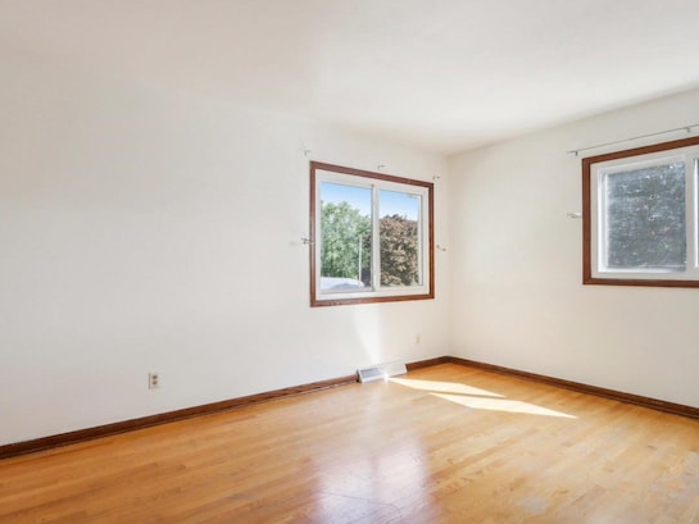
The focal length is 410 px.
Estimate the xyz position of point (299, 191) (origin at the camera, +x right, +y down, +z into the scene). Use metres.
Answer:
(-0.45, -0.63, 3.67)

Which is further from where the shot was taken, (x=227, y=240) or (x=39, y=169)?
(x=227, y=240)

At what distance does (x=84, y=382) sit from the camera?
2.66m

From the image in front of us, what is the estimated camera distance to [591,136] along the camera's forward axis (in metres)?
3.67

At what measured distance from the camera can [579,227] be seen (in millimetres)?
3758

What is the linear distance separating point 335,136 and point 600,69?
6.98 ft

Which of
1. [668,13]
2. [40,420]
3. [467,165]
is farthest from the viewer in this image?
[467,165]

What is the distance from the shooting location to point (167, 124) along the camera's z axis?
2.99 metres

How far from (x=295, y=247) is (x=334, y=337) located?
931 mm

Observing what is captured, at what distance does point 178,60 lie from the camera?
2.58 meters

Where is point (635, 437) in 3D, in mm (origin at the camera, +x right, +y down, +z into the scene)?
(1849, 1136, 2737)

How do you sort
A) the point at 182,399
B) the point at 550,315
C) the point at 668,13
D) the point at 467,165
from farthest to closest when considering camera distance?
the point at 467,165
the point at 550,315
the point at 182,399
the point at 668,13

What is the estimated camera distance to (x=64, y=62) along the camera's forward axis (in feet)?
8.35

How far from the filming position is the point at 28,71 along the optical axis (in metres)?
2.51

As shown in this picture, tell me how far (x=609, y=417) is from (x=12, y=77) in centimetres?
461

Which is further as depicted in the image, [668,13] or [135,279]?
[135,279]

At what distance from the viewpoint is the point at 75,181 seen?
2.65m

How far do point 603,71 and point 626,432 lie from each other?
2413 mm

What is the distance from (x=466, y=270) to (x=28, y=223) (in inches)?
158

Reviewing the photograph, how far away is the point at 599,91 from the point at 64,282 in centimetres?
397

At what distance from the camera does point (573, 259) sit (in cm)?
381

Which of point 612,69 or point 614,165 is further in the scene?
point 614,165

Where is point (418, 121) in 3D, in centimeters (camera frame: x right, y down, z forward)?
(62, -127, 372)
